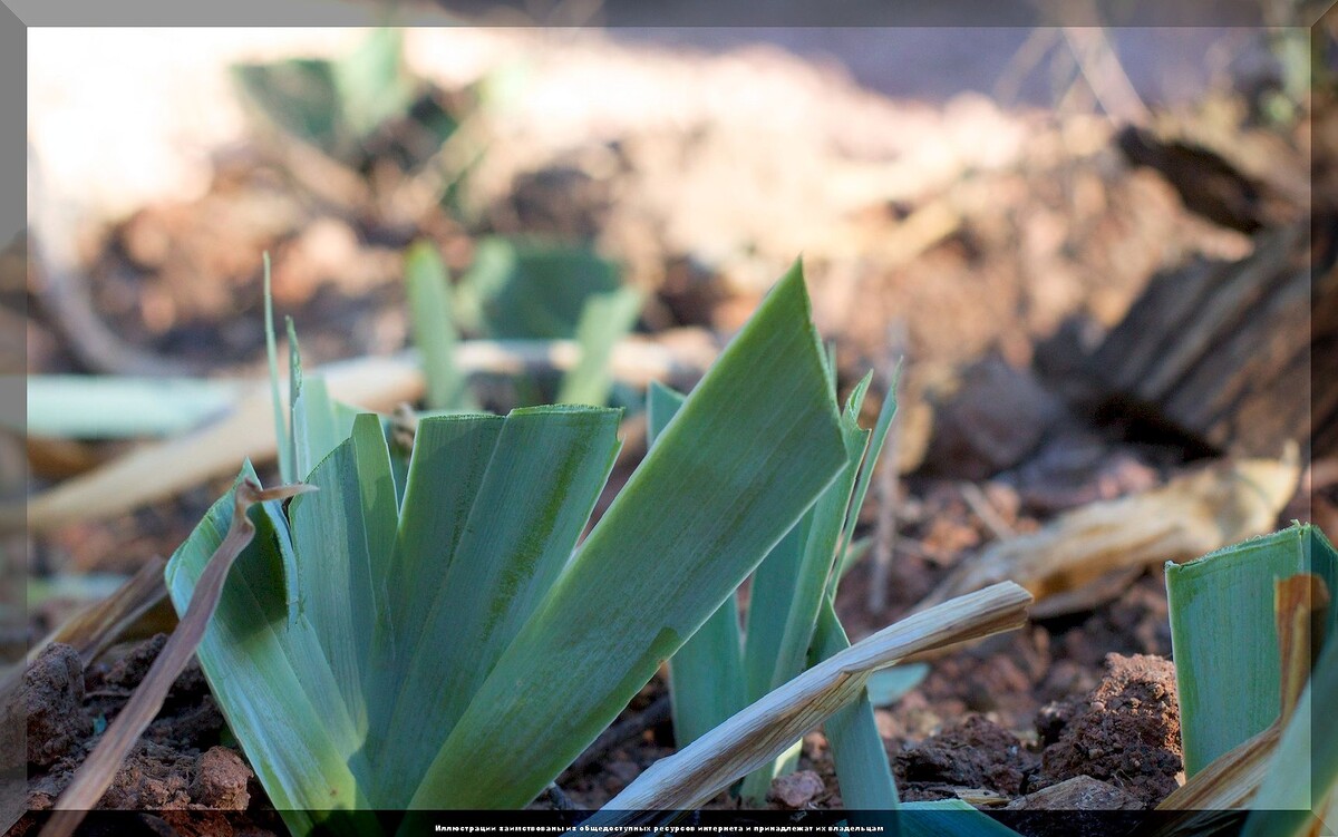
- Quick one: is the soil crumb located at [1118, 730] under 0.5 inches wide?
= No.
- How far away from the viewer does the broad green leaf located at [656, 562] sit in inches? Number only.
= 11.1
